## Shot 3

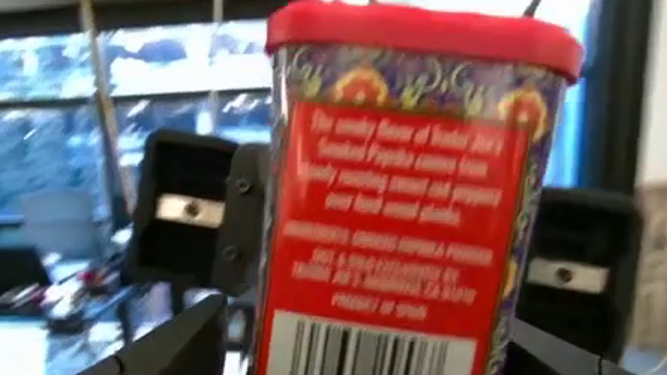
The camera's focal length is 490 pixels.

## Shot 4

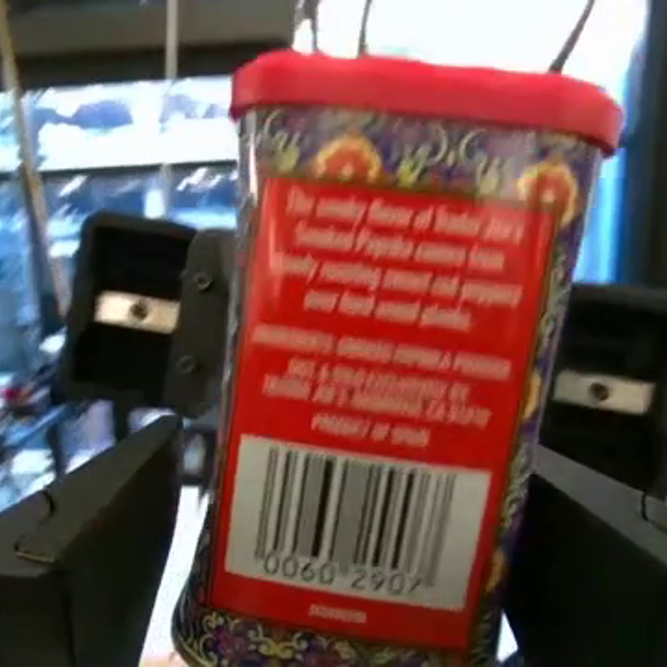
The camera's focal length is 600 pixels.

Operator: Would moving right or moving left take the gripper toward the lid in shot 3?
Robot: right
